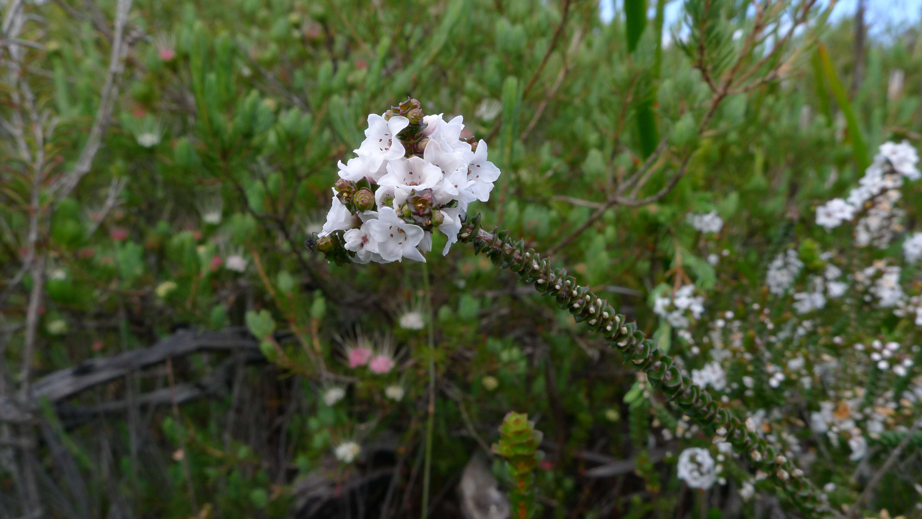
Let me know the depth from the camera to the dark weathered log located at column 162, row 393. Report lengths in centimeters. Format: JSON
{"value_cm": 69}
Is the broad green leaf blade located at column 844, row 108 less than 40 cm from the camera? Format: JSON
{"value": false}
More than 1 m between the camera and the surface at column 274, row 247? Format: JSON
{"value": false}
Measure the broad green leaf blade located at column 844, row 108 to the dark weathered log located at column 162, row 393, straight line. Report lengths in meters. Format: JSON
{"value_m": 0.71}
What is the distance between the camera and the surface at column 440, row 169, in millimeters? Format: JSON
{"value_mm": 295}
